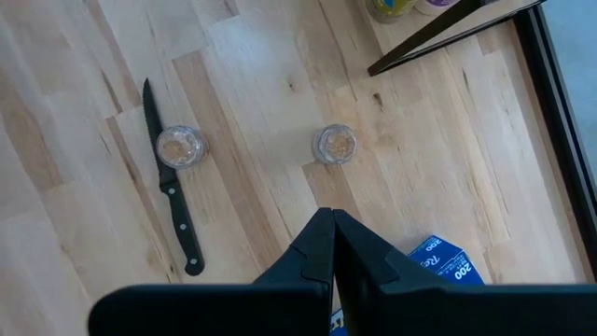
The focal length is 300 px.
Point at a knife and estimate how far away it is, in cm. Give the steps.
Location: (173, 187)
Endpoints: (142, 93), (197, 274)
Size in the image = √((197 − 142)² + (274 − 93)²) = 189 px
Physical size ≈ 20.1 cm
Depth = focal length × physical size / size in the image = 300 × 20.1 / 189 = 31.9 cm
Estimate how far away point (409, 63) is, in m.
0.358
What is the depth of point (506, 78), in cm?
37.8
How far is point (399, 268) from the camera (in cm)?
6.3
